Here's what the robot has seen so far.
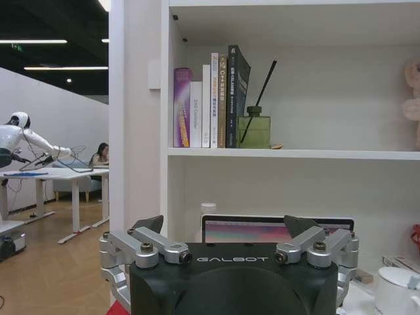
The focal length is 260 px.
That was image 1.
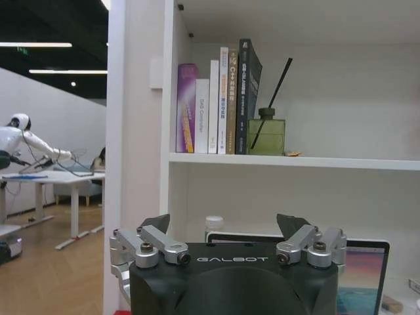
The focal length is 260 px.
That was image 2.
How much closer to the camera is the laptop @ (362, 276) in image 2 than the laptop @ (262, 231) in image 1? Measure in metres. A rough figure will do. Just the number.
0.08
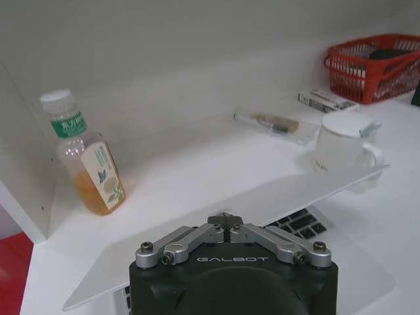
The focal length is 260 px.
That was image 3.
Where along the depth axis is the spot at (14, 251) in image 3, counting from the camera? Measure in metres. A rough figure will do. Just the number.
0.60
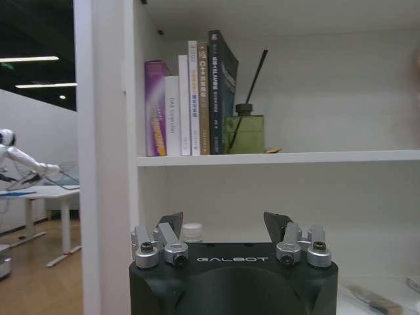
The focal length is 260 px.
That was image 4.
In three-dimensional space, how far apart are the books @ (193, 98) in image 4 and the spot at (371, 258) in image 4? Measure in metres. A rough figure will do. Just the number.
0.64
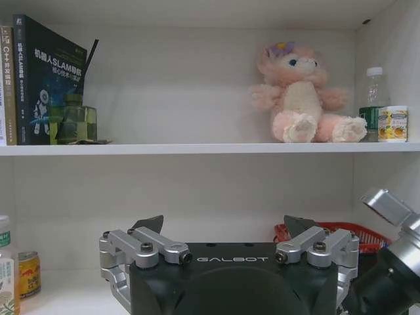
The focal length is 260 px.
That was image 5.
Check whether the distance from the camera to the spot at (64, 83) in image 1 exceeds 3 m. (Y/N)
Y.
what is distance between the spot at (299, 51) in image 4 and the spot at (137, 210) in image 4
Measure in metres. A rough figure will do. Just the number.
0.58
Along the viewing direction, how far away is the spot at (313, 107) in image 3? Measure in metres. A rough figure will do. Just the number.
0.66
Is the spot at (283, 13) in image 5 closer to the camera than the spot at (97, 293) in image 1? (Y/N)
Y.
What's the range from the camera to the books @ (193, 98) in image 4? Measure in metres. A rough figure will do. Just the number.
0.53
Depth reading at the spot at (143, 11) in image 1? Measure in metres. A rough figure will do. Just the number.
0.84
